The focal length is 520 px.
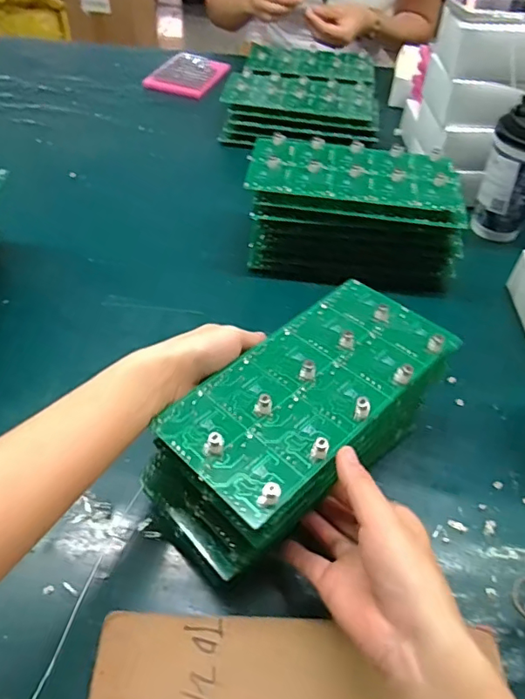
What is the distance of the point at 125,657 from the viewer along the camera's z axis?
0.332m

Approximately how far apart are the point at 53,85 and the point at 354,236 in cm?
71.2

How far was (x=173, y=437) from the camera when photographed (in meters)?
0.347

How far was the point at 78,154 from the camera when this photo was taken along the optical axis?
2.619ft

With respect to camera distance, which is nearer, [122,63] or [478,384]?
[478,384]

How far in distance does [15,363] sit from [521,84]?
0.649 metres

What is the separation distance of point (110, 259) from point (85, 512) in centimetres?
34.0

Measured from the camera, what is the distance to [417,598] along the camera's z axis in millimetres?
265

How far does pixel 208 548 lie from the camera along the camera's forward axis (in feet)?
1.192

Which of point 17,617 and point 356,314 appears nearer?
point 17,617

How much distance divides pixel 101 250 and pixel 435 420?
441 millimetres

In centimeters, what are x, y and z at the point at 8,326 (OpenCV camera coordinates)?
(-26.8, -2.4, 55.0)

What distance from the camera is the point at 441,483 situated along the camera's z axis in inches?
17.80

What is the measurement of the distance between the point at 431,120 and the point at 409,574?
0.629 meters

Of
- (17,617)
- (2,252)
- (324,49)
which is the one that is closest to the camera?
(17,617)

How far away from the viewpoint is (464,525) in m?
0.424

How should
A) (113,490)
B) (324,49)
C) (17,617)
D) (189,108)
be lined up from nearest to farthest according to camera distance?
(17,617) < (113,490) < (189,108) < (324,49)

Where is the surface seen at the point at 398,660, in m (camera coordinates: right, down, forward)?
(0.068, 0.156, 0.262)

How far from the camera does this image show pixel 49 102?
3.008ft

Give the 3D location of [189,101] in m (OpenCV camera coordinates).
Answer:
(-0.132, -0.449, 0.946)

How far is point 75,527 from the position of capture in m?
0.402

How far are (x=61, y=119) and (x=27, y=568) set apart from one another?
75.6 cm

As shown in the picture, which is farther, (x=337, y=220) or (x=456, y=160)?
(x=456, y=160)
